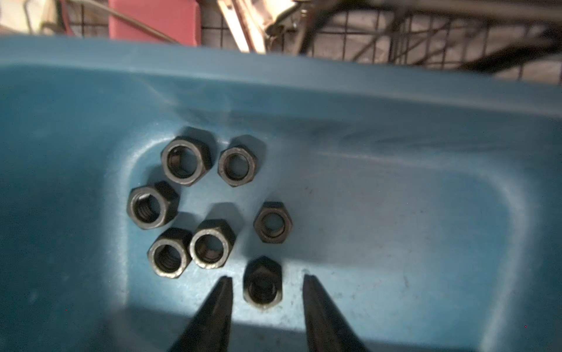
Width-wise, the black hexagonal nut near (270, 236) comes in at 1.8 cm.
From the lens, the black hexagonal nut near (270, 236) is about 10.1 cm away.
